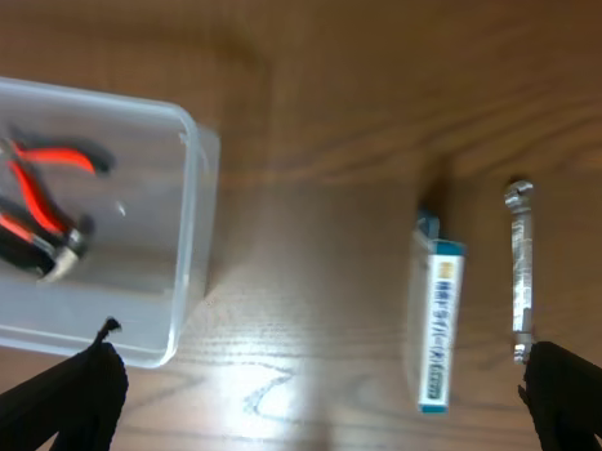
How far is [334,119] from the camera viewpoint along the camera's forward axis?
35.9cm

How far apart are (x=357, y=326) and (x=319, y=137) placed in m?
0.175

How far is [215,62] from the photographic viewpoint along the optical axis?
36.3 centimetres

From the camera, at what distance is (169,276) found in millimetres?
395

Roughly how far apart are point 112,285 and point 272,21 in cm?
28.0

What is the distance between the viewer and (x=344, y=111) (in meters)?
0.357

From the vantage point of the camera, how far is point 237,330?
0.397 m

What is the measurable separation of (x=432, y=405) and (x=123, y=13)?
40.9 cm

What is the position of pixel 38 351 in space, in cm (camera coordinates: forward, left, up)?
(41.8, 25.6, -12.3)

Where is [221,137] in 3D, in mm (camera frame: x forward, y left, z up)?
(372, 70, 78)

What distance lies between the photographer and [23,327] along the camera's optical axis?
1.375ft

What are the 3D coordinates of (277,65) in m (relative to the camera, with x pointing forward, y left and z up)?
(0.357, 0.019, 0.137)

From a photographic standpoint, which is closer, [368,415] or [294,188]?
[294,188]

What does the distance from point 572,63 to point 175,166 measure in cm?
34.9

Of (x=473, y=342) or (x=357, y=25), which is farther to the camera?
(x=473, y=342)

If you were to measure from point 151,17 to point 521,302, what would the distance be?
0.407 metres

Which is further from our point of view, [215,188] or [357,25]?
[215,188]

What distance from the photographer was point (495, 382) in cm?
37.8

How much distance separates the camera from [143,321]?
0.405m

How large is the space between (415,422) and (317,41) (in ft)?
1.173

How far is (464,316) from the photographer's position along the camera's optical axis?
1.220ft
